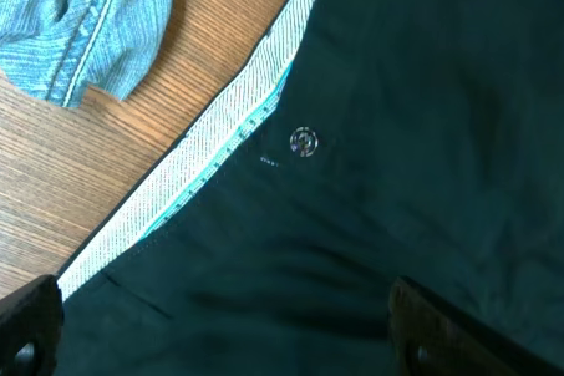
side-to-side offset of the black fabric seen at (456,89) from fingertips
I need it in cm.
13.0 cm to the right
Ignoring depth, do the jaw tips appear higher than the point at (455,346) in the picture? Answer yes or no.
Yes
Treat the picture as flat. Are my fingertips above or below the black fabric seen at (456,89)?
Below
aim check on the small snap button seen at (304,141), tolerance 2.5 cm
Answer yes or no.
No
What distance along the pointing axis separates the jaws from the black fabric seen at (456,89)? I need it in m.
0.150 m
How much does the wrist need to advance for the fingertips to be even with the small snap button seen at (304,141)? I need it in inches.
5.1 in
